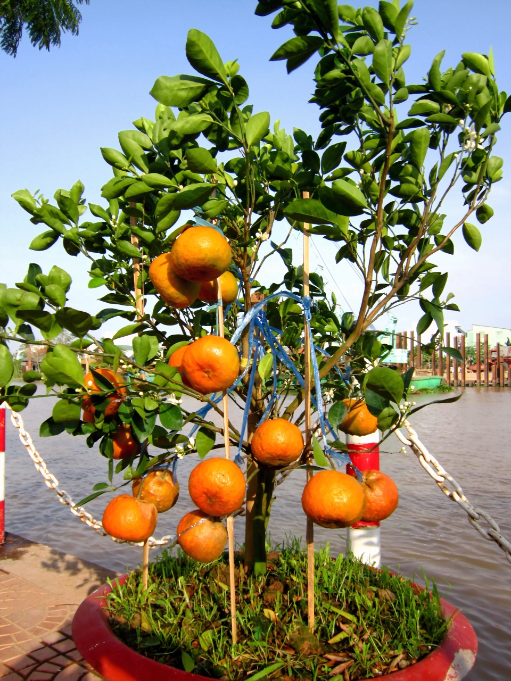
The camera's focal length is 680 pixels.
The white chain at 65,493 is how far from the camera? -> 142.1 centimeters
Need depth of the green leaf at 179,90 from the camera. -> 76.3 centimeters
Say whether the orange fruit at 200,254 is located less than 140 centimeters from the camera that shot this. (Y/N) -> Y
